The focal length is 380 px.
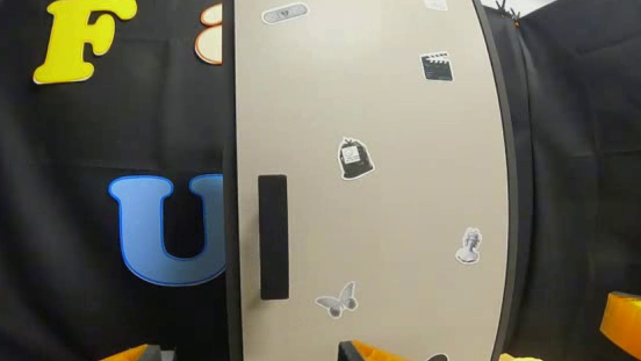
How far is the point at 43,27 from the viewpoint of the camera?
73.8cm

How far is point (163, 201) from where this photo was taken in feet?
2.644

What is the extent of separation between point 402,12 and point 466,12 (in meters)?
0.107

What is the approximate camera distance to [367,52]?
0.439 meters

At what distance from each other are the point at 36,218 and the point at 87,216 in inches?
5.58

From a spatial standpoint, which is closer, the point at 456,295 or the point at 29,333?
the point at 456,295

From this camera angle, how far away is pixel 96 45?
2.579ft

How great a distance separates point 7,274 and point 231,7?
0.900 meters

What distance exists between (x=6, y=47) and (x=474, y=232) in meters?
1.189

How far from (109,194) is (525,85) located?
136.3cm

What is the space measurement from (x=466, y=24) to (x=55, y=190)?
37.05 inches

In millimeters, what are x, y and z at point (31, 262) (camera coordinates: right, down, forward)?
(-700, 243, 695)

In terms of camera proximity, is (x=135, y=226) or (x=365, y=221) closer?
(x=365, y=221)

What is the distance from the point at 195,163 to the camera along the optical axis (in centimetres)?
83.6

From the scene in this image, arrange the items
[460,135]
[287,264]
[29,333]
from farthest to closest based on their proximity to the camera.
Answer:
[29,333] → [460,135] → [287,264]

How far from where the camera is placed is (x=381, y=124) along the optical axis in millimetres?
433

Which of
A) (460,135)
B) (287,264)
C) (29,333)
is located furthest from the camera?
(29,333)

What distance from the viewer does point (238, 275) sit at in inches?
15.92

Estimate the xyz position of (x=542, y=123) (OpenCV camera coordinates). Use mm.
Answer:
(783, -211, 1114)

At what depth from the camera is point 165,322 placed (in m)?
0.785

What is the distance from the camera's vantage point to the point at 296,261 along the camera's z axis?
41.0cm

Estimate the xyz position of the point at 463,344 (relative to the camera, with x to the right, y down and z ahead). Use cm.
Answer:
(20.5, 24.7, 43.6)
